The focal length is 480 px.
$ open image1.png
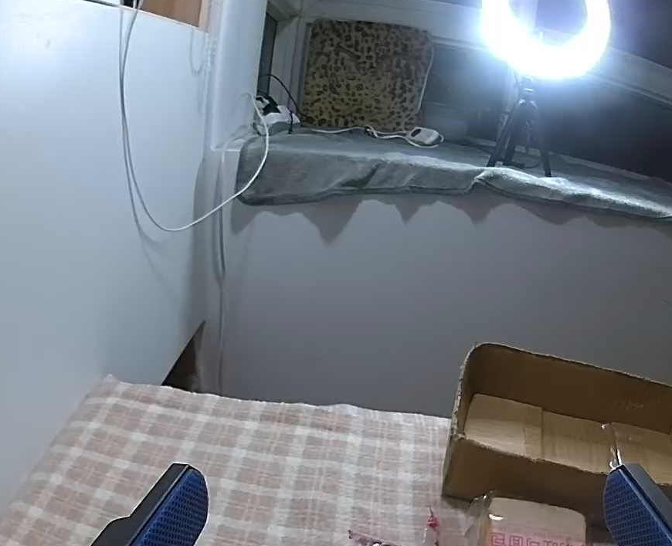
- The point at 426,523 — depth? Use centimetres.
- about 32.2 cm
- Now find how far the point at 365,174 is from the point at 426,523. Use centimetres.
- about 57.6 cm
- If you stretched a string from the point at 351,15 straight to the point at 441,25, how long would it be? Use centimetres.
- about 27.6 cm
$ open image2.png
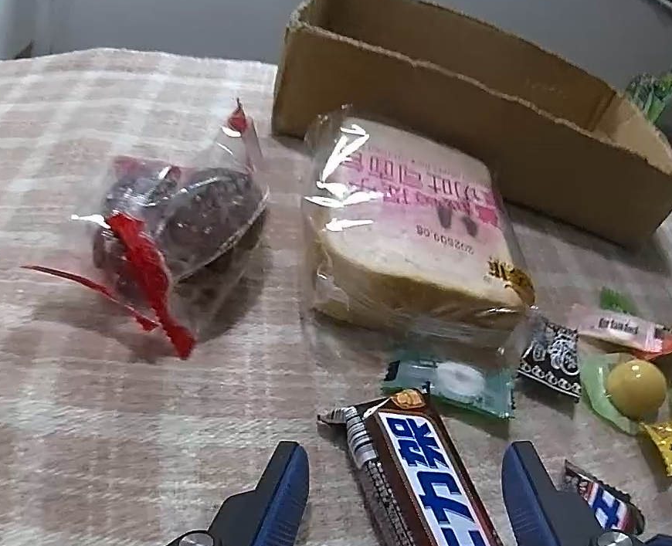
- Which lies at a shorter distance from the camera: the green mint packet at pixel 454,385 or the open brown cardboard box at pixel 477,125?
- the green mint packet
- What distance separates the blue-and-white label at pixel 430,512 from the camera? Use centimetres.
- about 11.3 cm
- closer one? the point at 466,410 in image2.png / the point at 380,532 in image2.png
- the point at 380,532 in image2.png
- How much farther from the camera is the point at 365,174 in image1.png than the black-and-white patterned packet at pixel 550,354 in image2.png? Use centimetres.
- 60.1 cm
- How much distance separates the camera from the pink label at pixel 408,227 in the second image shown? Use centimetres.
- about 17.0 cm
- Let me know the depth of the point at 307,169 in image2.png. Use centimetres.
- about 24.3 cm
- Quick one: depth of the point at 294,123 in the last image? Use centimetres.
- about 25.0 cm
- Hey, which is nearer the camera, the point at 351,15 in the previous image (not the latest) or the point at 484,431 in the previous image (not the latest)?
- the point at 484,431 in the previous image (not the latest)
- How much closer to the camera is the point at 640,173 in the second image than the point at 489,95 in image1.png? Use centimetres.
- 111.2 cm
